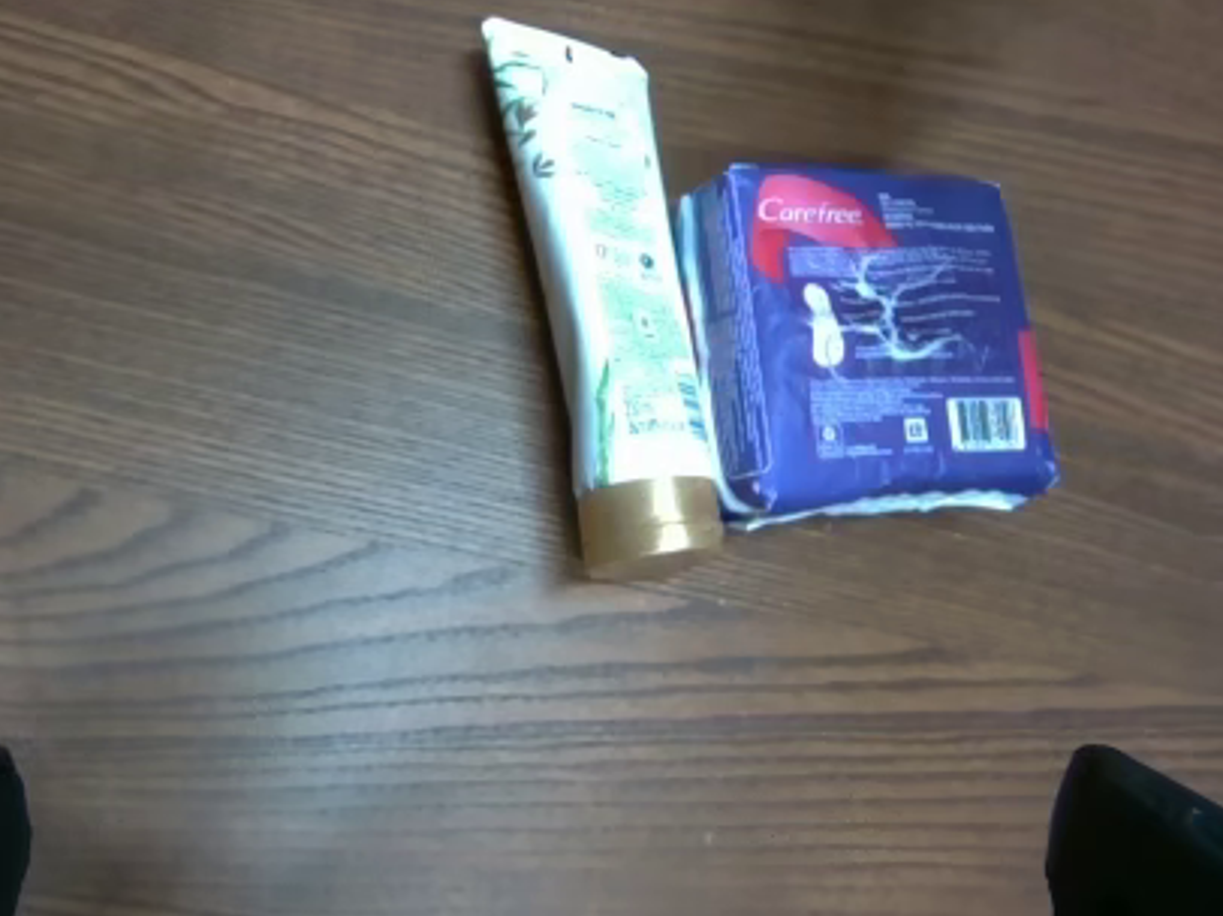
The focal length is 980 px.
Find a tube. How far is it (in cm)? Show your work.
Location: (600, 305)
Endpoints: (545, 302), (675, 277)
Size in the image = sqrt((675 - 545)**2 + (302 - 277)**2) = 132 px
Real size ~ 4.8 cm
Distance from the camera = focal length * real size / size in the image = 980 * 4.8 / 132 = 35.6 cm
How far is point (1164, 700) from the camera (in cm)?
40.6
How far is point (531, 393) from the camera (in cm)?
36.3
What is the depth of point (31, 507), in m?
0.309
